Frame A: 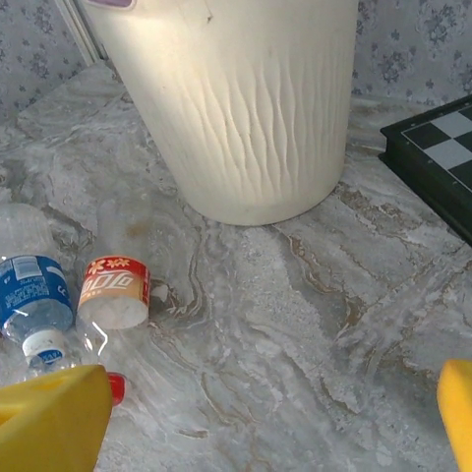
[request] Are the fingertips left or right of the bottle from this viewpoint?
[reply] Right.
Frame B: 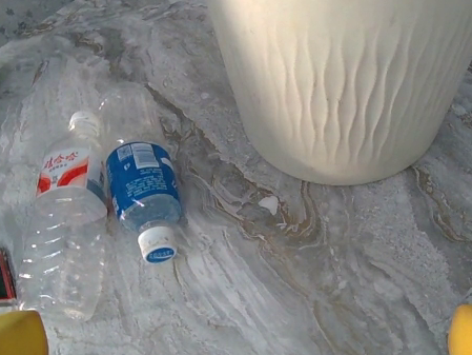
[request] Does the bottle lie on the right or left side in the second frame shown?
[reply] Left.
